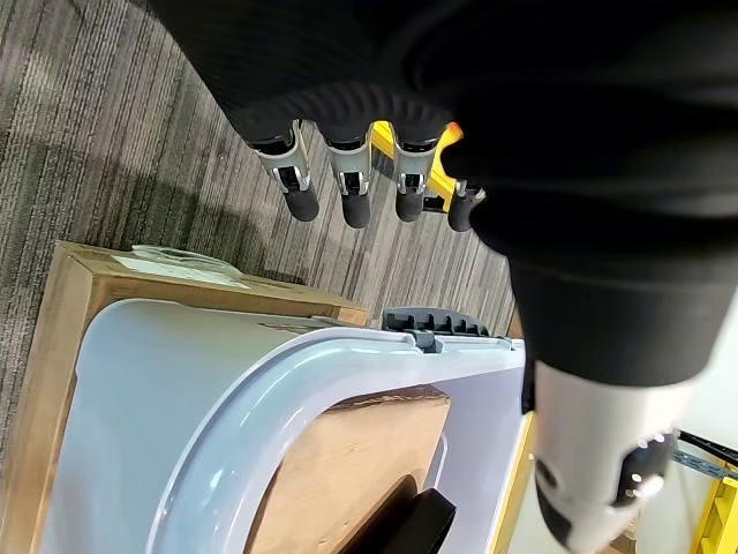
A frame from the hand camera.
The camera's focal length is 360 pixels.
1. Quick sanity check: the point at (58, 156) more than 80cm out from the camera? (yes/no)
no
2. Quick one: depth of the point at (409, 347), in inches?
7.4in
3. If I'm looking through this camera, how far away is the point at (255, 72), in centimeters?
7.4cm
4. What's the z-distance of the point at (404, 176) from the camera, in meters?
0.166m
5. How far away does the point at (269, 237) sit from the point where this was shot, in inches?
25.5in
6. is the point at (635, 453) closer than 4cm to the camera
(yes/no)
no
